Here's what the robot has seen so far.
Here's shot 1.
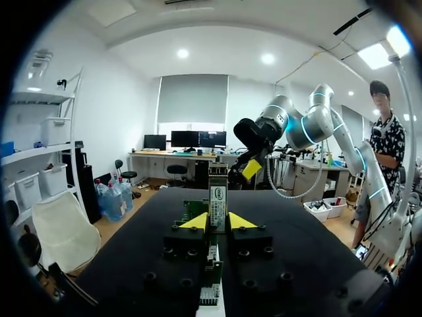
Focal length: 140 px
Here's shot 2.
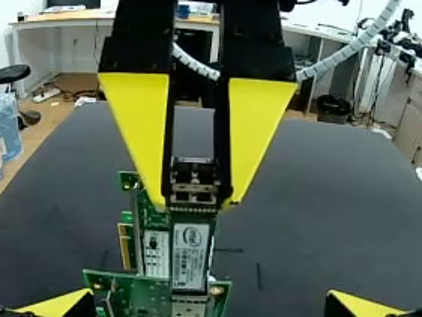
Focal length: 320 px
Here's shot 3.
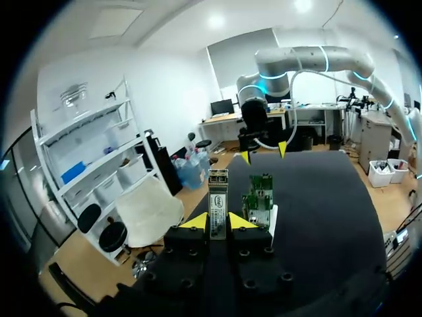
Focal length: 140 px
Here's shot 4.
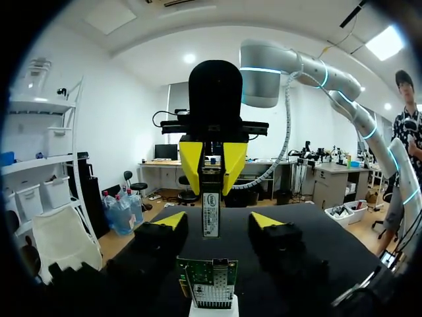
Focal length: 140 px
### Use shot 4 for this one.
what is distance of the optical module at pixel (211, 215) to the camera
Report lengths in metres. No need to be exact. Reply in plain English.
Estimated at 0.1 m.

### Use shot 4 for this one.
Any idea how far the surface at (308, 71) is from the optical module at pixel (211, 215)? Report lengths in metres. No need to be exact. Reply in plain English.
approx 0.3 m

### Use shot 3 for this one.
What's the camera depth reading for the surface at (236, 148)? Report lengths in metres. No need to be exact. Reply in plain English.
Around 3.1 m.

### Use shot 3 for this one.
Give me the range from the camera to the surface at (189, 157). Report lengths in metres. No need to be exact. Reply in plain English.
Depth: 2.0 m.

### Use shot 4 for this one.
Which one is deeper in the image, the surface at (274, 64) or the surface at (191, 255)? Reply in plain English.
the surface at (191, 255)

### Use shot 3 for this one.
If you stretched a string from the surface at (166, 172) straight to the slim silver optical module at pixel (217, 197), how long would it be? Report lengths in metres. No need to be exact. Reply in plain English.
They're about 1.9 m apart.

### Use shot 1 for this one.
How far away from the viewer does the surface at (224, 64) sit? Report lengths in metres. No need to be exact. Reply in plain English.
The surface at (224, 64) sits about 2.3 m away.

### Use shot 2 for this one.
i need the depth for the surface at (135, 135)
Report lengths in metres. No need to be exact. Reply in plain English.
That's 0.1 m.

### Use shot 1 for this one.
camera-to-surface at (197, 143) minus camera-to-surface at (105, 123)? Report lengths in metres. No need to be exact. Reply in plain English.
Around 1.1 m deeper.

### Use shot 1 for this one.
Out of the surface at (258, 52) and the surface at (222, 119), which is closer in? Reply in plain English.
The closer one is the surface at (258, 52).

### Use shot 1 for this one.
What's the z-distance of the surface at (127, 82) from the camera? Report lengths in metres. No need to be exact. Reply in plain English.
Around 1.9 m.

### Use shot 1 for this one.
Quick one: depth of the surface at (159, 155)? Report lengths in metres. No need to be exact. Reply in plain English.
2.4 m.

